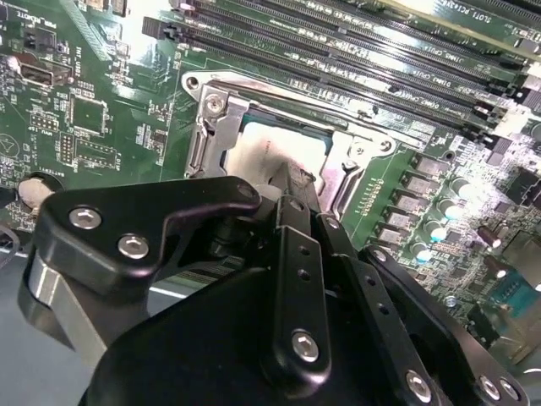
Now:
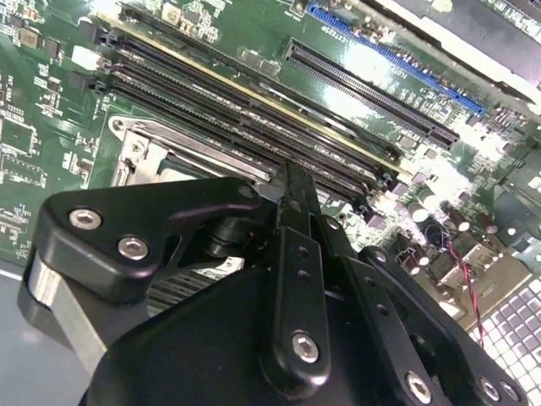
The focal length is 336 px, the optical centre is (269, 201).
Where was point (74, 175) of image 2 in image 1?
[149, 150]
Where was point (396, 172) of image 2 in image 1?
[523, 80]
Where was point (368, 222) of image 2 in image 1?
[492, 149]
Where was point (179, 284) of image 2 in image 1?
hidden
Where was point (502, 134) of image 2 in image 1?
out of view
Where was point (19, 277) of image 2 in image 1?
hidden
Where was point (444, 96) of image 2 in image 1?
out of view
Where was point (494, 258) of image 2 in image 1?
out of view
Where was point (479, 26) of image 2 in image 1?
out of view
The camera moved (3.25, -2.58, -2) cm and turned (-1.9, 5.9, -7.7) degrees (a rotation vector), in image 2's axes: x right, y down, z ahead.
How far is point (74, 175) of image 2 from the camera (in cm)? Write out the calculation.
Match in image 1: (149, 150)
Lens distortion: small
Corrected for the turn = (149, 150) rotated by (1.9, -5.9, 7.7) degrees = (117, 117)
Disparity in y = 117 − 175 = -58 px
Pixels from centre = 117 − 201 = -84 px
Depth = (focal length × move down − pixels from centre × move ahead) ÷ disparity = (336 × (-2.58) − (-84) × (-2)) ÷ (-58) = (-866.88 − 168) ÷ (-58) = -1034.88 ÷ (-58) = 17.8 cm
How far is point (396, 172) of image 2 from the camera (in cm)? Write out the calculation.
Match in image 1: (523, 80)
Lens distortion: small
Corrected for the turn = (523, 80) rotated by (1.9, -5.9, 7.7) degrees = (488, 107)
Disparity in x = 488 − 396 = 92 px
Pixels from centre = 488 − 269 = 219 px
Depth = (focal length × move right − pixels from centre × move ahead) ÷ disparity = (336 × 3.25 − 219 × (-2)) ÷ 92 = (1092 − (-438)) ÷ 92 = 1530 ÷ 92 = 16.6 cm
